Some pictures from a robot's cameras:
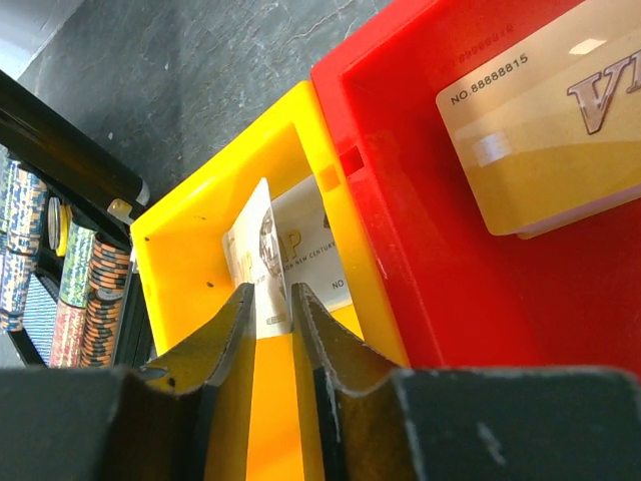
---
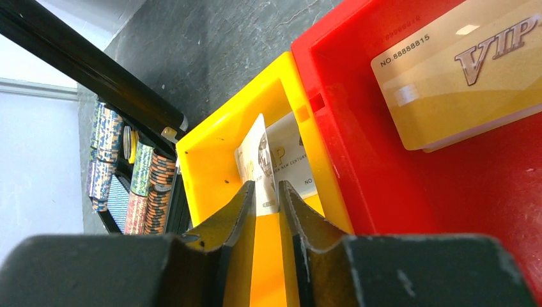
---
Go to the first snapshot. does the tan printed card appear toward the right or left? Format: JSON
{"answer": "right"}
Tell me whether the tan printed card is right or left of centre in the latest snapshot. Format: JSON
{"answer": "right"}
